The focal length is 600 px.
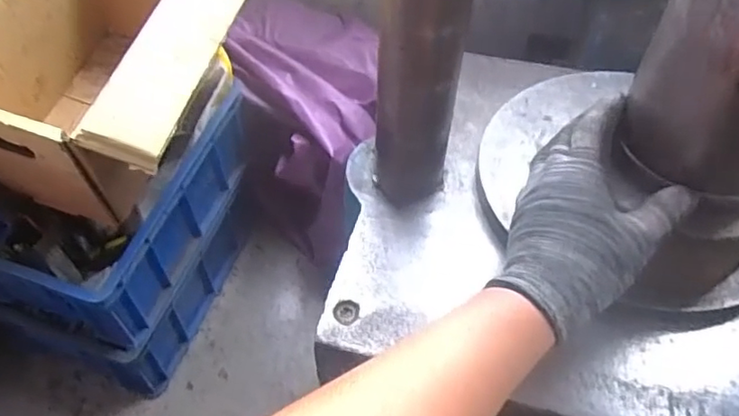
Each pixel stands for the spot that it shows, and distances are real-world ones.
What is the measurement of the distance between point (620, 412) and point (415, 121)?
0.26 metres

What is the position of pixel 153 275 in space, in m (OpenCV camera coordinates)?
(-0.291, 0.091, 0.779)

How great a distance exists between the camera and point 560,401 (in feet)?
1.49

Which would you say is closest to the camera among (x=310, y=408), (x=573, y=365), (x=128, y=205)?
(x=310, y=408)

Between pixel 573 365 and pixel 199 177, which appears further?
pixel 199 177

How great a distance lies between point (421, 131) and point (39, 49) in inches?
21.88

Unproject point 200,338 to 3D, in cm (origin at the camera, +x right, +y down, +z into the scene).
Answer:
(-27.1, 20.9, 93.4)

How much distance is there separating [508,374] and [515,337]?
2.3 cm

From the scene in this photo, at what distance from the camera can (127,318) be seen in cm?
74.2

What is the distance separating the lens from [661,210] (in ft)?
1.38

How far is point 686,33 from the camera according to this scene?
0.39 meters

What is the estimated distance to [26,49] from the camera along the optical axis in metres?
0.73

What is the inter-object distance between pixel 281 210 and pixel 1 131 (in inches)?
20.38

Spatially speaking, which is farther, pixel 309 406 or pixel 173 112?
pixel 173 112

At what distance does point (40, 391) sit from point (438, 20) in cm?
84.5

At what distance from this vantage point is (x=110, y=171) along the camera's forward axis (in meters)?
0.67

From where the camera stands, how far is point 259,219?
1045mm

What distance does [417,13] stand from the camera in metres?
0.42

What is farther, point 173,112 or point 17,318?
point 17,318

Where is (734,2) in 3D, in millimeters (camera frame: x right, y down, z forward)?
(195, -111, 348)

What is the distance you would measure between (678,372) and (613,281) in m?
0.12

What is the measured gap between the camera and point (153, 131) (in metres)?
0.59

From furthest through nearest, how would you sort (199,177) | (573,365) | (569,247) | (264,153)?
(264,153) > (199,177) > (573,365) > (569,247)
